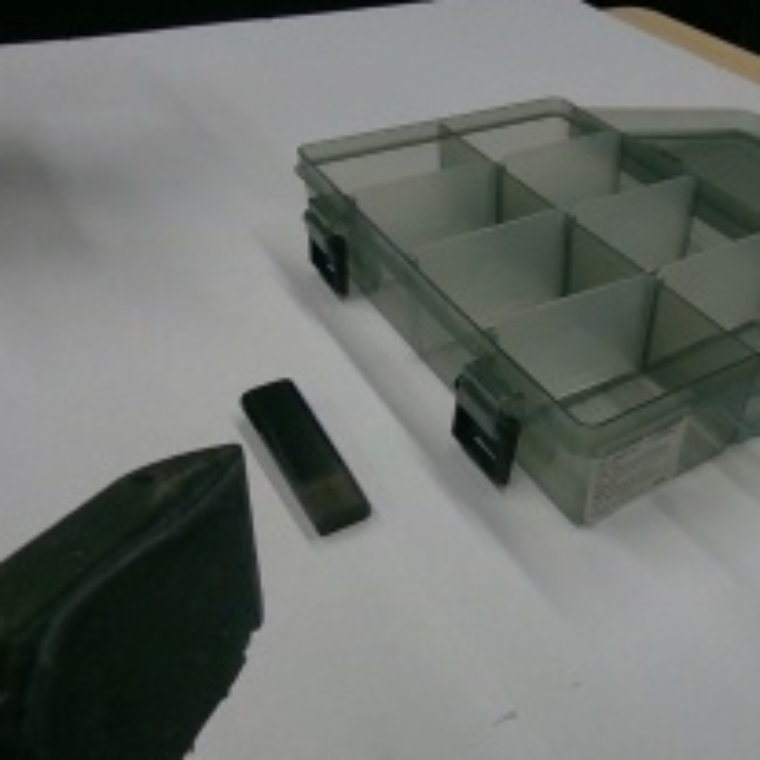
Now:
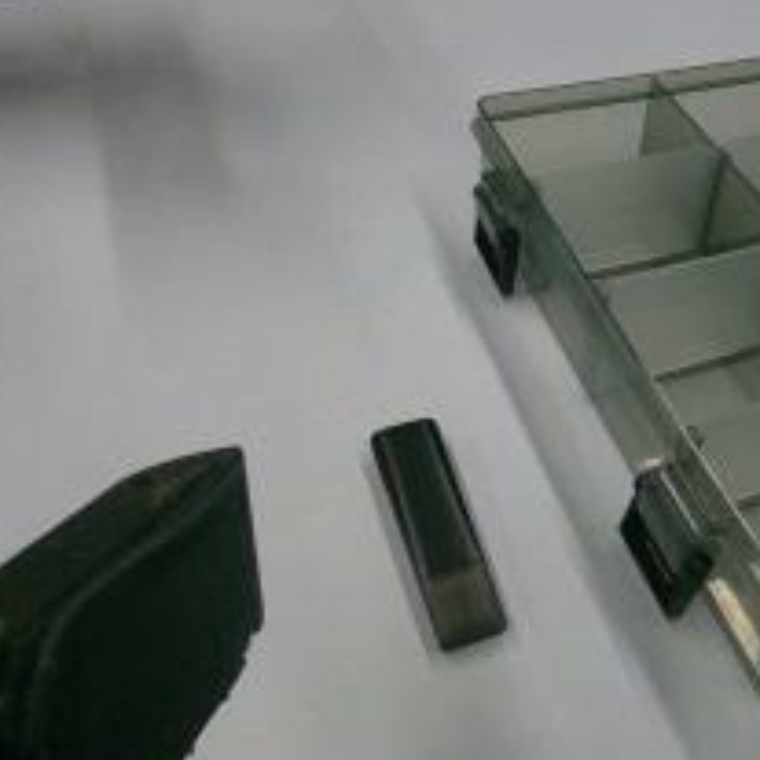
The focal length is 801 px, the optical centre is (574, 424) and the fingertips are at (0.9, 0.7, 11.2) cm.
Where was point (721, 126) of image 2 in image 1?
[497, 149]
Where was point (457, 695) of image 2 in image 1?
[336, 563]
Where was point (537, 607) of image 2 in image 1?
[395, 499]
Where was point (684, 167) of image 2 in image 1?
[471, 179]
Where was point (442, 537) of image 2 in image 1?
[308, 455]
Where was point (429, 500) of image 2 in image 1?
[295, 433]
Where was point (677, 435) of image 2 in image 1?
[476, 335]
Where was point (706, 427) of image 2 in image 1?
[499, 327]
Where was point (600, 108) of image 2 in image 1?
[401, 150]
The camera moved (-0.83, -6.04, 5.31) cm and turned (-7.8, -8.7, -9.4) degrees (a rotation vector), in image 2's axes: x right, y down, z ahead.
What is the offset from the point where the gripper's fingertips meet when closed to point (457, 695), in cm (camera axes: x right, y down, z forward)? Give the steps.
Same point in image 1: (336, 563)
Lens distortion: small
Corrected for the turn = (336, 563) rotated by (7.8, 8.7, 9.4) degrees = (455, 421)
Shift in y = 421 - 695 = -274 px
Pixels from centre = 421 - 424 = -3 px
Depth = (focal length * move down - pixels from centre * move ahead) / shift = (801 * (-6.04) - (-3) * 5.31) / (-274) = (-4838.04 - (-15.93)) / (-274) = -4822.11 / (-274) = 17.6 cm
Right of the camera = (x - centre x) * depth / focal length = (457 - 574) * 17.6 / 801 = -2.6 cm
Down from the camera = (y - centre y) * depth / focal length = (695 - 424) * 17.6 / 801 = 6.0 cm
From the fingertips = (right, down, depth) - fingertips = (-2.6, 6.0, 17.6) - (0.9, 0.7, 11.2) = (-3.5, 5.3, 6.4) cm
Between the fingers? no
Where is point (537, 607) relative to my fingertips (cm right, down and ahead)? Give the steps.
Same point in image 1: (395, 499)
Lens distortion: small
Corrected for the turn = (395, 499) rotated by (7.8, 8.7, 9.4) degrees = (519, 370)
Shift in y = 370 - 607 = -237 px
Pixels from centre = 370 - 424 = -54 px
Depth = (focal length * move down - pixels from centre * move ahead) / shift = (801 * (-6.04) - (-54) * 5.31) / (-237) = (-4838.04 - (-286.74)) / (-237) = -4551.3 / (-237) = 19.2 cm
Right of the camera = (x - centre x) * depth / focal length = (537 - 574) * 19.2 / 801 = -0.9 cm
Down from the camera = (y - centre y) * depth / focal length = (607 - 424) * 19.2 / 801 = 4.4 cm
From the fingertips = (right, down, depth) - fingertips = (-0.9, 4.4, 19.2) - (0.9, 0.7, 11.2) = (-1.8, 3.7, 8.0) cm
Between the fingers? no
